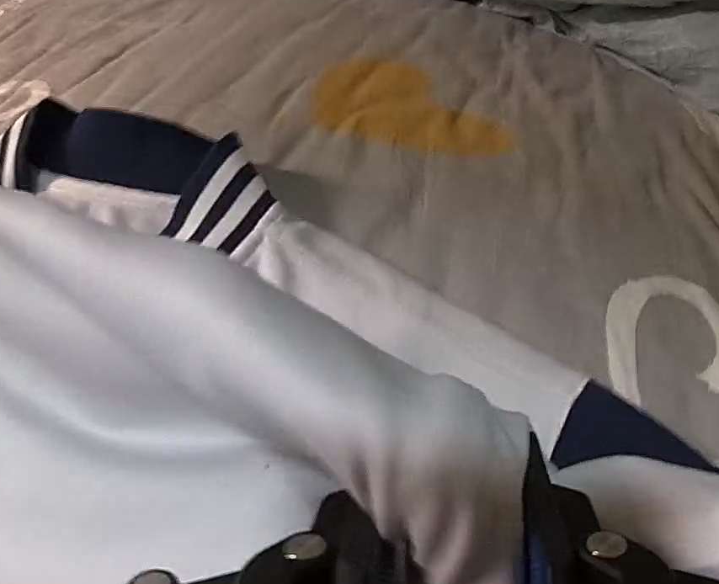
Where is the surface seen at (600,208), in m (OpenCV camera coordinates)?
(0.136, -0.049, 0.269)

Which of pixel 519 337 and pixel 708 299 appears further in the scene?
pixel 708 299

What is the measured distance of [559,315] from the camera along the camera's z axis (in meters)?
0.209

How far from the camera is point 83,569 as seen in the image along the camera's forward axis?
0.309ft

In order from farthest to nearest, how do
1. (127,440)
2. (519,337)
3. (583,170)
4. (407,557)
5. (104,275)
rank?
(583,170) > (519,337) > (104,275) > (127,440) > (407,557)

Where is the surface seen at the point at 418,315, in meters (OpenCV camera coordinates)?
(0.023, 0.009, 0.199)

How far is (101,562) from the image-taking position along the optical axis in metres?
0.096

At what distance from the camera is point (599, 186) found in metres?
0.285

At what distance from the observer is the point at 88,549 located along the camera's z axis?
9.8 cm

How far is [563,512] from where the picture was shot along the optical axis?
83 mm

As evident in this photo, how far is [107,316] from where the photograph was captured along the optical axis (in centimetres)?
14.1

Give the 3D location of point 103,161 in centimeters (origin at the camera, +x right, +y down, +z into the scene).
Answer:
(-13.2, -6.5, 23.3)

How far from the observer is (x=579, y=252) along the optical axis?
0.788 ft

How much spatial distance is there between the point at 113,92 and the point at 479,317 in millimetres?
294

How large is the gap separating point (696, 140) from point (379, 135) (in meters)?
0.281

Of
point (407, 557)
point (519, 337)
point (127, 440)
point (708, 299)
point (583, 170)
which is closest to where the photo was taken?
point (407, 557)

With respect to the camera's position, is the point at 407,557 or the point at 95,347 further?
the point at 95,347

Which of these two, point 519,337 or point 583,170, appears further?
point 583,170

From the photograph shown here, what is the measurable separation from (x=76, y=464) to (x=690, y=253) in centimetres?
30.3

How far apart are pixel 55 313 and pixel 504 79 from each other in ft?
1.162

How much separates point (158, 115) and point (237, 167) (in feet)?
0.364

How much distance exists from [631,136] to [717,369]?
21.8 centimetres

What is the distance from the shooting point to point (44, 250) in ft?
0.516
